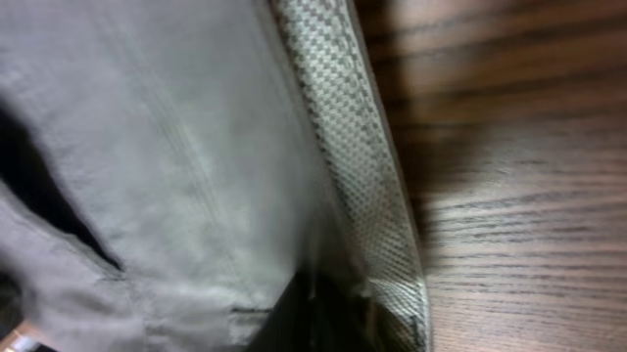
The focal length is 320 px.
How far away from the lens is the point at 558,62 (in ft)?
0.20

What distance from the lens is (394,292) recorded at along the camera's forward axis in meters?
0.11

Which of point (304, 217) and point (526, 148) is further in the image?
point (304, 217)

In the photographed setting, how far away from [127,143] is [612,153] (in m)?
0.14

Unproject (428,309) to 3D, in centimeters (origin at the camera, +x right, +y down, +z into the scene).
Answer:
(4.0, 4.5, 10.6)

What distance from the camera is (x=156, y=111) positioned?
0.10 meters

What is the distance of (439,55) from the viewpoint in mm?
68

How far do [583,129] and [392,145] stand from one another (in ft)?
0.13

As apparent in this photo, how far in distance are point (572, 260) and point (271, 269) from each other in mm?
93

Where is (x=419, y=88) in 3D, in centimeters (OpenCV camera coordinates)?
(2.5, -2.0, 7.4)

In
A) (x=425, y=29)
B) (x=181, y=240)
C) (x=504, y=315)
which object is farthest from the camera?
(x=181, y=240)

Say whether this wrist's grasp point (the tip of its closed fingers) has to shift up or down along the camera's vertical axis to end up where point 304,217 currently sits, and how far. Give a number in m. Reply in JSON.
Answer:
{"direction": "up", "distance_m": 0.021}

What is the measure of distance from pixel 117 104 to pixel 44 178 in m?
0.08

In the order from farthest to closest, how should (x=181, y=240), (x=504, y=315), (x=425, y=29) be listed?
(x=181, y=240)
(x=504, y=315)
(x=425, y=29)

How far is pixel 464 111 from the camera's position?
7.3 cm

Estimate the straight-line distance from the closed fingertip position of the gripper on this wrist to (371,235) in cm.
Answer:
2.5

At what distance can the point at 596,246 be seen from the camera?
7.8 centimetres

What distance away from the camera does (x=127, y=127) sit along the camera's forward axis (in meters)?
0.11

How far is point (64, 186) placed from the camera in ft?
0.48

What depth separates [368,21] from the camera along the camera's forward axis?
70mm

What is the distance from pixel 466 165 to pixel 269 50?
5.7 centimetres

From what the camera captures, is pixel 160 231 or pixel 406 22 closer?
pixel 406 22

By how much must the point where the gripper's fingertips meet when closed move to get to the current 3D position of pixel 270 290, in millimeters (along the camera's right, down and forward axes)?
(-16, 12, 34)

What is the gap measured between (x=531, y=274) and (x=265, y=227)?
0.270ft

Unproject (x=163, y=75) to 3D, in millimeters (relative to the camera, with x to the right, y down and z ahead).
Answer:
(-44, -30, 95)

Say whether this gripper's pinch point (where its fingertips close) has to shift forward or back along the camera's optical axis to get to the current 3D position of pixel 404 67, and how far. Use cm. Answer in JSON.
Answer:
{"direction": "back", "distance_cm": 2.2}

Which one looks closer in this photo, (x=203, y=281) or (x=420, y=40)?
(x=420, y=40)
